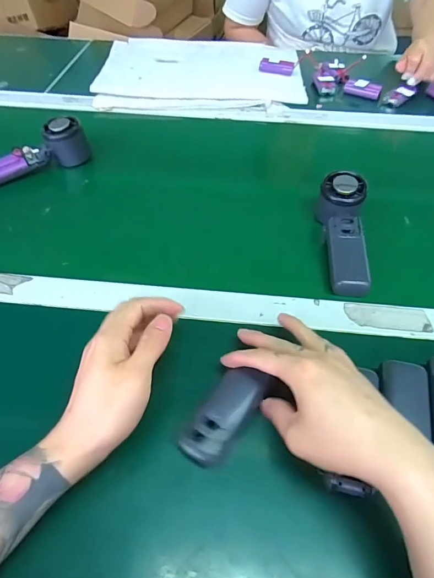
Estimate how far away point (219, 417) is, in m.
0.339
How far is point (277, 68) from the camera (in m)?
0.796
